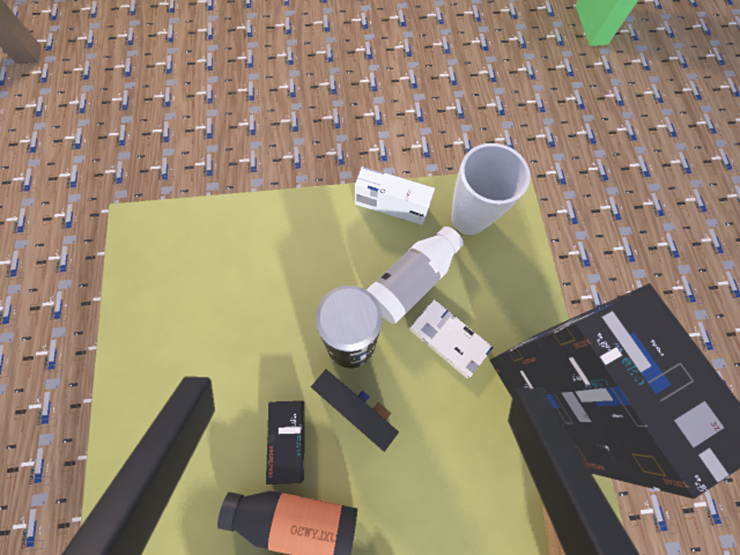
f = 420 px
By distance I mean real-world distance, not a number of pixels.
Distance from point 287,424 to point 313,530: 4 inches
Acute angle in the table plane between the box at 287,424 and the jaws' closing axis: 86°
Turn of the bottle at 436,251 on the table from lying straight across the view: 45°
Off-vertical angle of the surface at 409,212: 0°
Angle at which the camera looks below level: 72°
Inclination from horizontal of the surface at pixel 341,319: 0°
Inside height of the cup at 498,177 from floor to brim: 4 inches
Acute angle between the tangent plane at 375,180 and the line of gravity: 90°
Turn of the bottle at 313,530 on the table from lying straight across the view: 10°
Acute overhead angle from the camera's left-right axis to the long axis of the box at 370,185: 18°
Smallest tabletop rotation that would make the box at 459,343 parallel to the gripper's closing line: 39°
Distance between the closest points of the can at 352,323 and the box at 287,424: 2 inches
